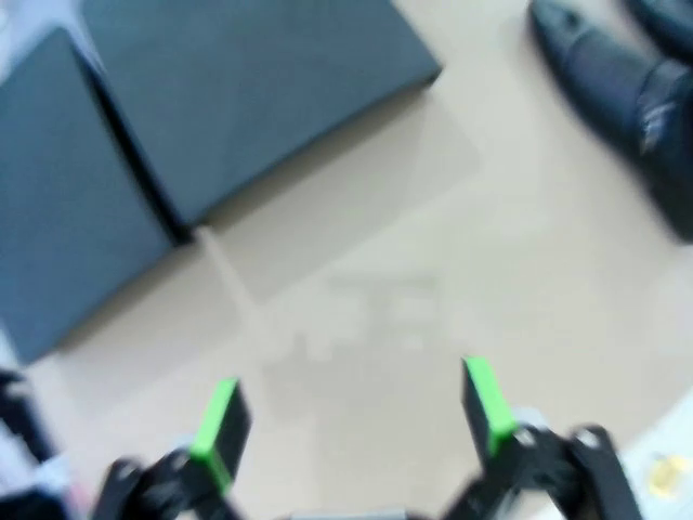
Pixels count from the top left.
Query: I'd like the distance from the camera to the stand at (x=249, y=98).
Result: 24.5 centimetres.
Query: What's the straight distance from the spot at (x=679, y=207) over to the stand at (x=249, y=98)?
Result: 33.9 centimetres.
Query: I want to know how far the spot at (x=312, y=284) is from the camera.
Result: 30.4 centimetres.
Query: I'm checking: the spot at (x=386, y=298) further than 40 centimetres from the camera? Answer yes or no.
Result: No.
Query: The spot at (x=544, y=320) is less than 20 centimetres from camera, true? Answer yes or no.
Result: No.
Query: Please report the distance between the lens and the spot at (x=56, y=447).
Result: 31.5 centimetres.
